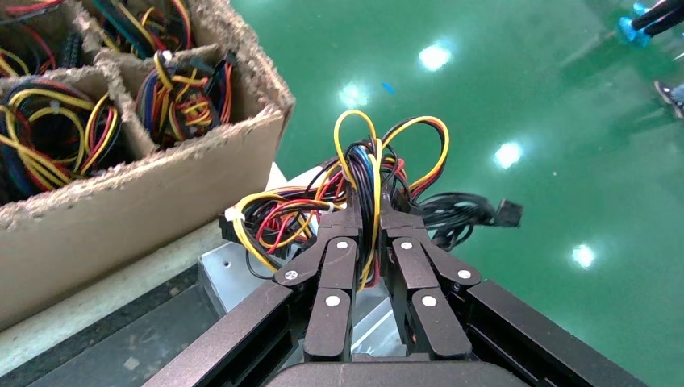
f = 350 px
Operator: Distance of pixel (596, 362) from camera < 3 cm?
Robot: No
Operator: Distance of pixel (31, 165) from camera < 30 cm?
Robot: Yes
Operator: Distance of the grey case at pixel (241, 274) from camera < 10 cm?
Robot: No
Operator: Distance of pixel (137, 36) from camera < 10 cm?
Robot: No
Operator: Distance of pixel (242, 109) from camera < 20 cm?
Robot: No
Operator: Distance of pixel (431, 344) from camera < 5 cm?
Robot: No
